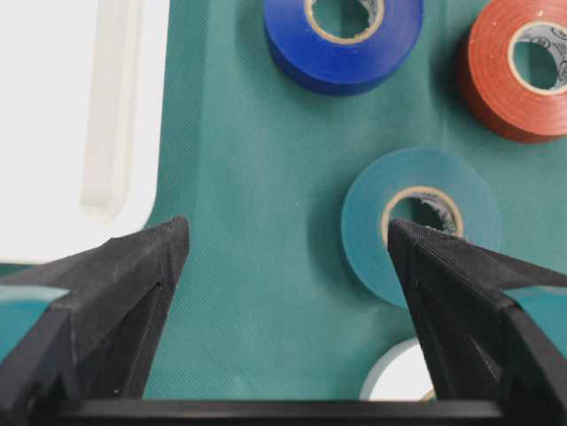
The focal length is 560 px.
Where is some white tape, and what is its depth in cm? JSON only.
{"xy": [395, 381], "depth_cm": 24.2}
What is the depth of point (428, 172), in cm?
25.5
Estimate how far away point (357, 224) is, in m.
0.251
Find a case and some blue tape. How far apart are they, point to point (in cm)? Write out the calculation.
Case: pixel (71, 107), depth ~ 26.5 cm
Blue tape: pixel (302, 54), depth ~ 25.9 cm
Offset in the image plane ~ 11.1 cm
Depth offset = 26.5 - 25.9 = 0.6 cm
Straight-line distance = sqrt(offset in the image plane**2 + depth offset**2) = sqrt(11.1**2 + 0.6**2) = 11.1 cm
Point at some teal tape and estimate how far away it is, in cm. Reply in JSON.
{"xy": [368, 221], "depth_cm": 25.1}
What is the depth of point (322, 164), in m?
0.271
